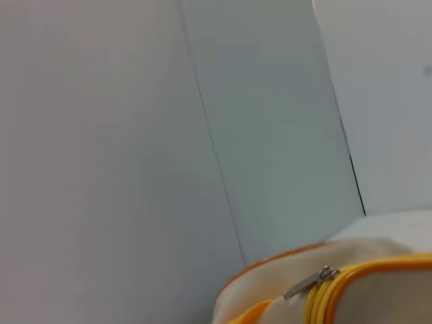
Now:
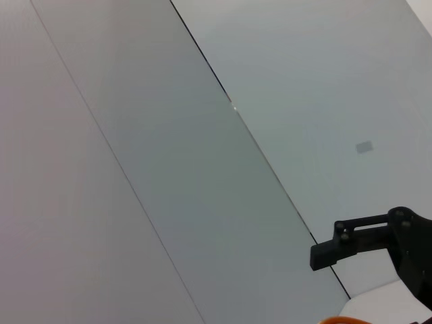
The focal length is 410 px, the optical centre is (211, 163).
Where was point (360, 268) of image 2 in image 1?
[384, 187]
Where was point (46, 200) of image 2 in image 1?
[108, 26]
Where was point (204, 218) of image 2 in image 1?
[248, 94]
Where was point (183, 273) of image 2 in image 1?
[215, 135]
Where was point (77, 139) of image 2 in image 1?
out of view
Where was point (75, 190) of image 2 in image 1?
[135, 26]
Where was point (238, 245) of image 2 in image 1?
[273, 129]
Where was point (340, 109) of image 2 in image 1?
[421, 22]
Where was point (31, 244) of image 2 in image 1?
[88, 60]
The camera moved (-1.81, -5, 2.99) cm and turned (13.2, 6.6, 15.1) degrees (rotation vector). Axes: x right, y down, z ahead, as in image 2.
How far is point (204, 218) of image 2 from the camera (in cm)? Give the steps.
Same point in image 1: (248, 94)
Lens distortion: small
With the camera's turn undone = (248, 94) rotated by (-13.2, -6.6, -15.1) degrees = (194, 187)
Parallax in y = 187 - 218 = -31 px
Pixels from centre = 187 - 163 = 24 px
Depth = (focal length · move down - pixels from centre · move ahead) / parallax = (410 · (-5) - 24 · 2.99) / (-31) = (-2050 - 71.76) / (-31) = -2121.76 / (-31) = 68.4 cm
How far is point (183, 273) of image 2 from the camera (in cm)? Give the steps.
Same point in image 1: (215, 135)
Lens distortion: small
With the camera's turn undone = (215, 135) rotated by (-13.2, -6.6, -15.1) degrees = (173, 235)
Parallax in y = 235 - 273 = -38 px
Pixels from centre = 235 - 163 = 72 px
Depth = (focal length · move down - pixels from centre · move ahead) / parallax = (410 · (-5) - 72 · 2.99) / (-38) = (-2050 - 215.28) / (-38) = -2265.28 / (-38) = 59.6 cm
